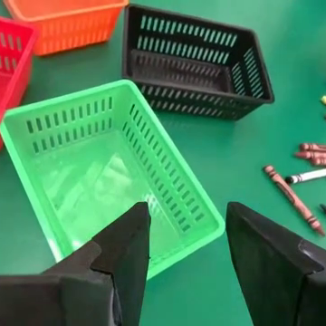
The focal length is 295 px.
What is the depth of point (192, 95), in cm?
28.9
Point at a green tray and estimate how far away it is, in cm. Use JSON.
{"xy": [110, 172], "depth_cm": 27.1}
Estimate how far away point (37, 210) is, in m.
0.187
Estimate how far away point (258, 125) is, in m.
0.352
